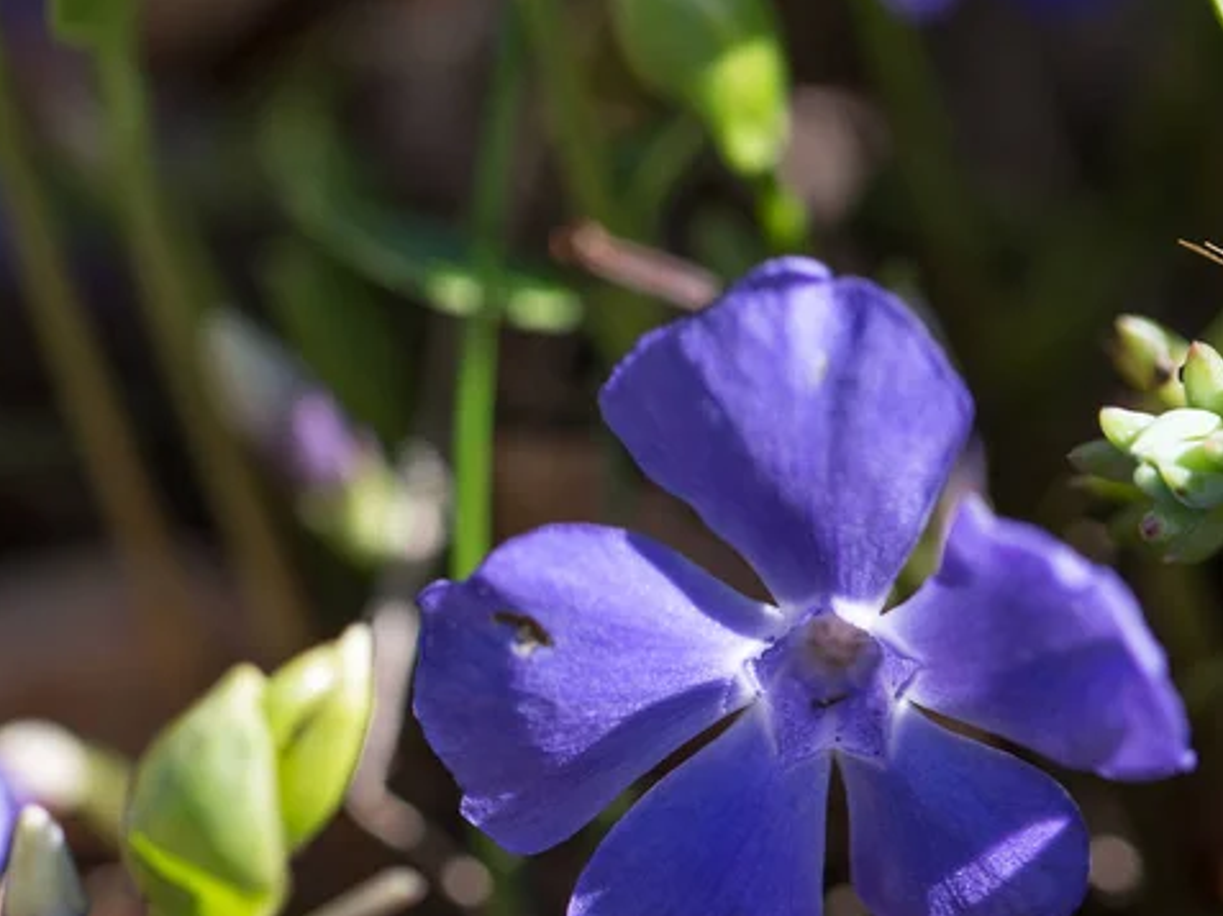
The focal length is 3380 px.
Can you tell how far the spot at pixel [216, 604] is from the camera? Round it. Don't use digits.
twenty centimetres
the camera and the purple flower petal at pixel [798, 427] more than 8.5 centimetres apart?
yes
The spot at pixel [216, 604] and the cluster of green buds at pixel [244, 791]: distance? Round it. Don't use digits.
eight centimetres
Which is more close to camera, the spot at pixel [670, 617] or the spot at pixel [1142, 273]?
the spot at pixel [670, 617]
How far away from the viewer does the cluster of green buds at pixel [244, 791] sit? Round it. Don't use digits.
thirteen centimetres
